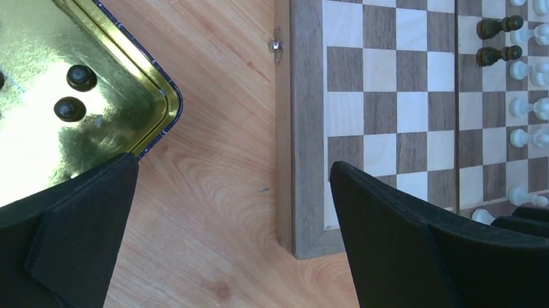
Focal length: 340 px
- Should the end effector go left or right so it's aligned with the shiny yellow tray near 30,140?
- Left
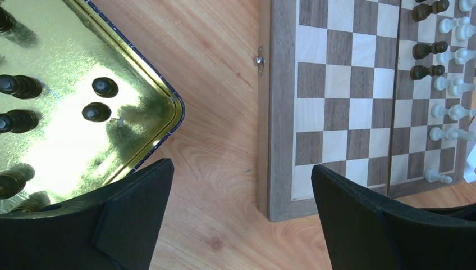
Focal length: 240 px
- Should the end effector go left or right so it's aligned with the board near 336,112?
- Right
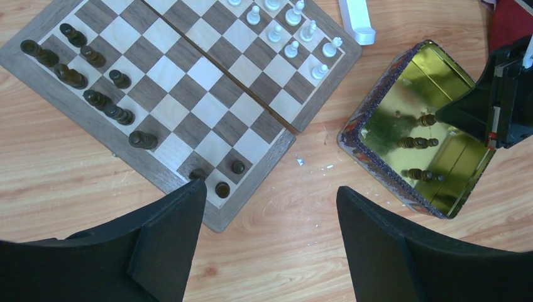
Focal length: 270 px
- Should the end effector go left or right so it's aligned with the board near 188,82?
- Left
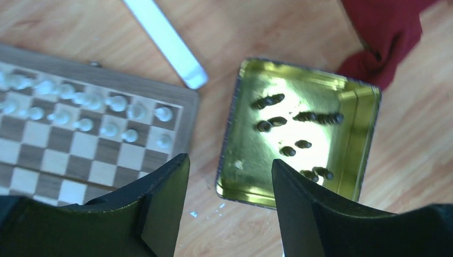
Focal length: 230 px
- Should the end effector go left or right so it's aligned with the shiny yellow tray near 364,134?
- Right
